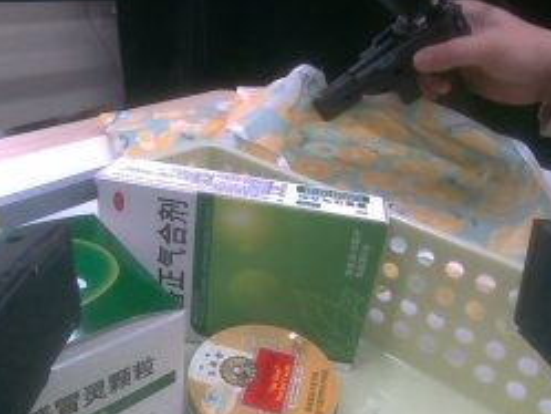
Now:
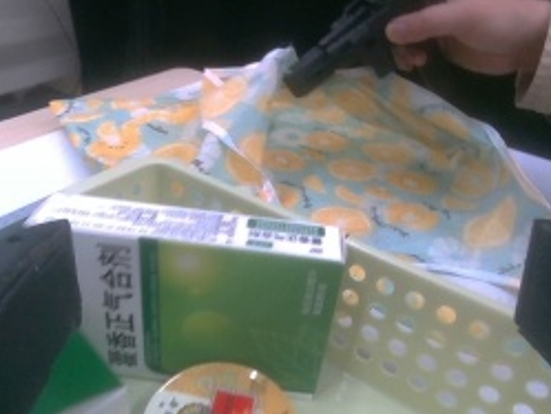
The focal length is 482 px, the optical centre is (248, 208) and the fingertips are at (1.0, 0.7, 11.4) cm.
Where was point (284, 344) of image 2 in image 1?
[326, 307]
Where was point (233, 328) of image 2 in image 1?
[278, 289]
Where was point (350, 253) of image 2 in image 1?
[392, 223]
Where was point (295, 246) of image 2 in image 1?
[341, 208]
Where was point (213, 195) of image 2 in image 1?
[261, 174]
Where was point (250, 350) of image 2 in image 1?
[293, 313]
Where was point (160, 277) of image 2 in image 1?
[213, 233]
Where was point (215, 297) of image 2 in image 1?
[264, 255]
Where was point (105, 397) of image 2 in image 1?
[166, 315]
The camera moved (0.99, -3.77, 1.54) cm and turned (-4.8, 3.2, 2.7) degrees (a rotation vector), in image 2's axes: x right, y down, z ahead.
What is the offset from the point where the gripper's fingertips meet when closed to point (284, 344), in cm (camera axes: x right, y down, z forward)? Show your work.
Match in image 1: (326, 307)
Lens distortion: small
Corrected for the turn = (326, 307) rotated by (4.8, -3.2, -2.7) degrees = (301, 262)
Parallax in y = 262 - 344 = -82 px
Pixels from centre = 262 - 208 = 54 px
Depth = (focal length · move down - pixels from centre · move ahead) / parallax = (482 · (-3.77) - 54 · 1.54) / (-82) = (-1817.14 - 83.16) / (-82) = -1900.3 / (-82) = 23.2 cm
Right of the camera = (x - centre x) · depth / focal length = (284 - 248) · 23.2 / 482 = 1.7 cm
Down from the camera = (y - centre y) · depth / focal length = (344 - 208) · 23.2 / 482 = 6.5 cm
Offset = (right, down, depth) - fingertips = (1.7, 6.5, 23.2) - (1.0, 0.7, 11.4) = (0.7, 5.8, 11.8) cm
Is that point where the fingertips would close? no
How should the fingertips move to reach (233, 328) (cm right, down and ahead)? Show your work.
Match in image 1: (278, 289)
Lens distortion: small
Corrected for the turn = (278, 289) rotated by (4.8, -3.2, -2.7) degrees = (254, 247)
Parallax in y = 247 - 328 = -81 px
Pixels from centre = 247 - 208 = 39 px
Depth = (focal length · move down - pixels from centre · move ahead) / parallax = (482 · (-3.77) - 39 · 1.54) / (-81) = (-1817.14 - 60.06) / (-81) = -1877.2 / (-81) = 23.2 cm
Right of the camera = (x - centre x) · depth / focal length = (233 - 248) · 23.2 / 482 = -0.7 cm
Down from the camera = (y - centre y) · depth / focal length = (328 - 208) · 23.2 / 482 = 5.8 cm
Offset = (right, down, depth) - fingertips = (-0.7, 5.8, 23.2) - (1.0, 0.7, 11.4) = (-1.7, 5.1, 11.8) cm
Is that point where the fingertips would close? no
